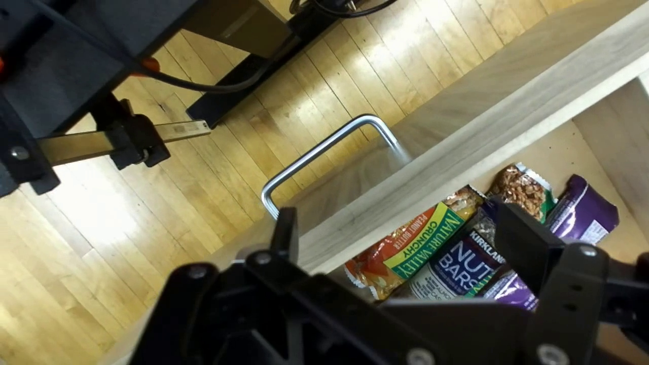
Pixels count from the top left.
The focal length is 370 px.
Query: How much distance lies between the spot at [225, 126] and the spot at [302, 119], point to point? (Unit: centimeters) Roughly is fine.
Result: 22 cm
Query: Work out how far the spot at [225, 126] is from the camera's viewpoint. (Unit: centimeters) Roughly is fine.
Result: 103 cm
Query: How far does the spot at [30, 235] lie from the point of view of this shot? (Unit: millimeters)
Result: 1157 mm
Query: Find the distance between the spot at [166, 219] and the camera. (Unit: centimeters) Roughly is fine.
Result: 111 cm
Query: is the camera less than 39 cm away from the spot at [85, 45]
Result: yes
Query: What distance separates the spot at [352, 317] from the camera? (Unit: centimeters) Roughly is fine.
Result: 8 cm
